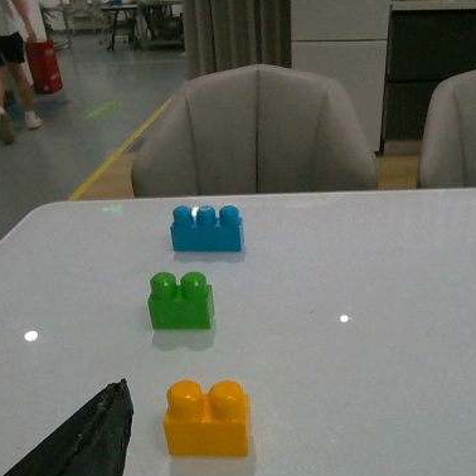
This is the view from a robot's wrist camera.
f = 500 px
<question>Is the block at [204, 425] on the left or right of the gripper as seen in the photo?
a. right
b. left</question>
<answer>b. left</answer>
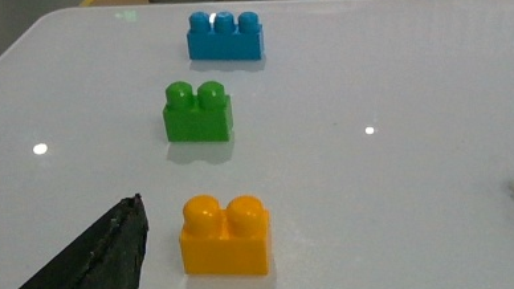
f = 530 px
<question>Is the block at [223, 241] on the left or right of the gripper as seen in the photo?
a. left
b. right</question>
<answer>a. left</answer>
